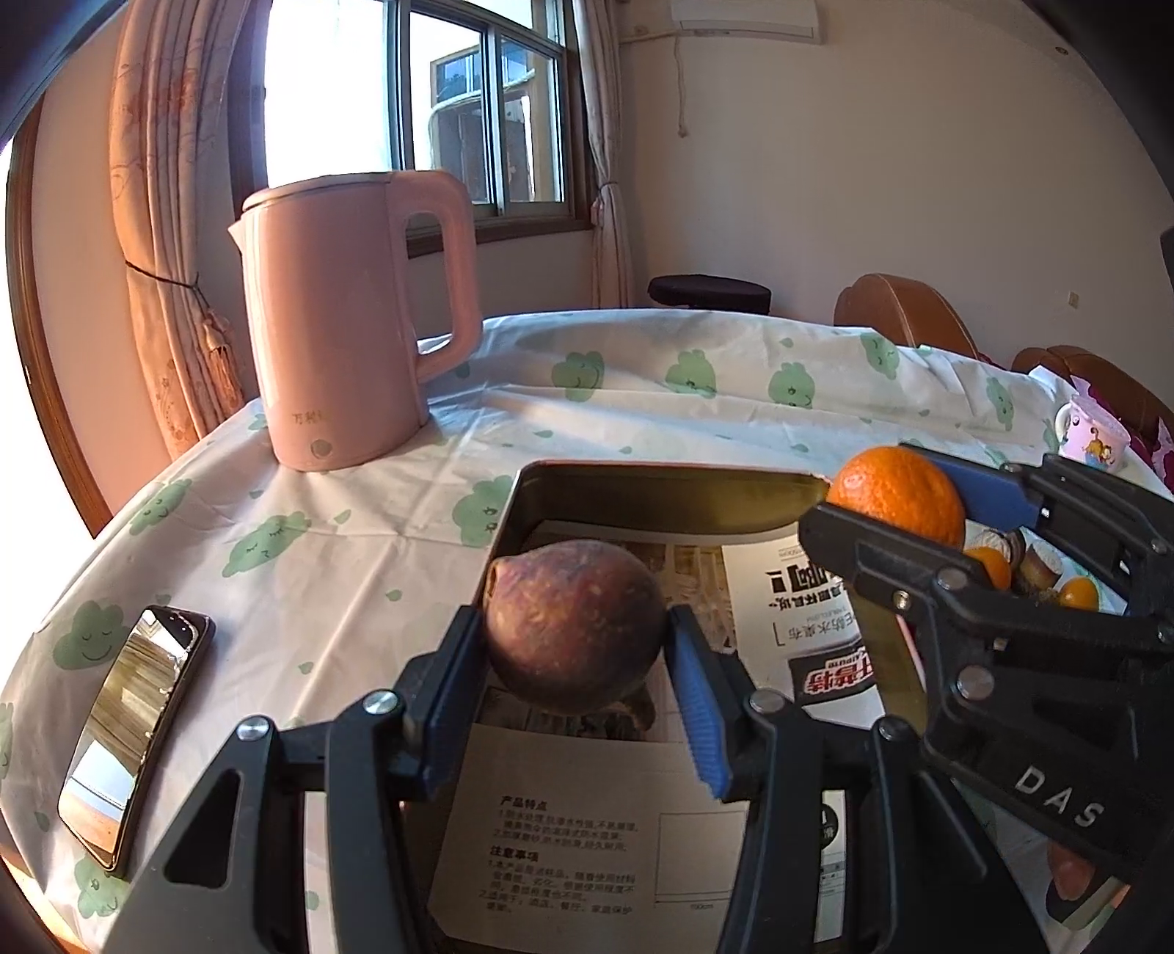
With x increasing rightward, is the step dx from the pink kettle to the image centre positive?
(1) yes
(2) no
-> (1)
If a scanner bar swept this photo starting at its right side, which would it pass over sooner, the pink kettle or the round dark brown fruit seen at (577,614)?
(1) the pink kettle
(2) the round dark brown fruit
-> (2)
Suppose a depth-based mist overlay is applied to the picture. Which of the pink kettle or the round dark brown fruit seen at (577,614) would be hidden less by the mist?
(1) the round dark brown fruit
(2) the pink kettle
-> (1)
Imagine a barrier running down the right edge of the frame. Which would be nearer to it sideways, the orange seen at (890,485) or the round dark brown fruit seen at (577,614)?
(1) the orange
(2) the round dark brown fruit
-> (1)
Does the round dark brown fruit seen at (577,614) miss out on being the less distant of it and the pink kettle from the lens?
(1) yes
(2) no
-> (2)
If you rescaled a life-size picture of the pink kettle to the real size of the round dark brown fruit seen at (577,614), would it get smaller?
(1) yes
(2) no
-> (1)
